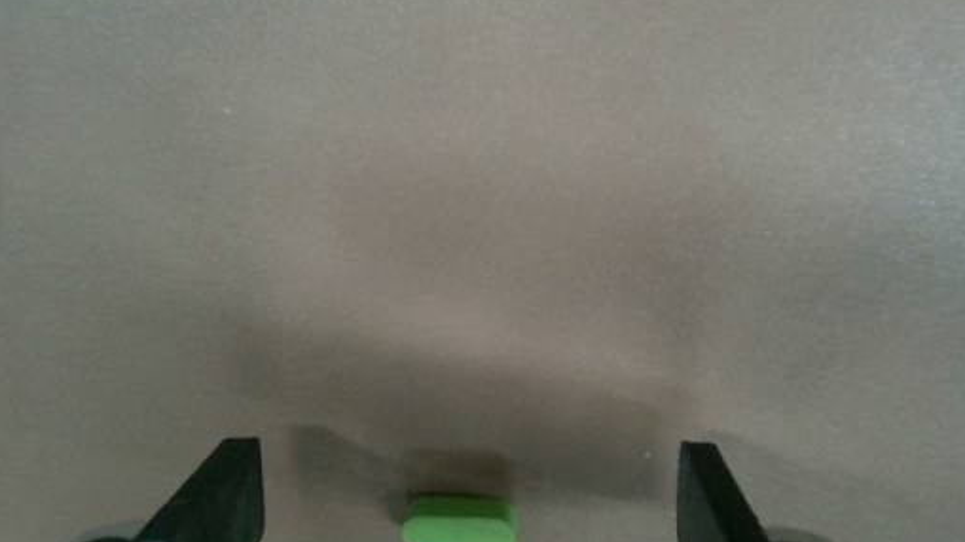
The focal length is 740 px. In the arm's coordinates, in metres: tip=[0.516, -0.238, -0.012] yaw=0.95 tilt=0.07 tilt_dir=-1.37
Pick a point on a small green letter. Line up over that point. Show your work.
Small green letter: pixel (461, 537)
Where the gripper would land: (469, 486)
Error right in the image ≈ 0.000 m
Error up in the image ≈ -0.005 m
Image right, in the arm's axes = (cos(yaw), sin(yaw)) = (cos(0.95), sin(0.95)) = (0.582, 0.813)
Image up, in the arm's axes = (-sin(yaw), cos(yaw)) = (-0.813, 0.582)
Move = error right × image right + error up × image up = 0.000 × (0.582, 0.813) + (-0.005) × (-0.813, 0.582) = (0.004, -0.003) m
New position = tip + move = (0.516, -0.238) + (0.004, -0.003) = (0.520, -0.241) m
Distance to move = √(0.004² + (-0.003)²) = 0.005 m
Lined up to begin with (within 0.02 m)? 0.005 < 0.02, so yes
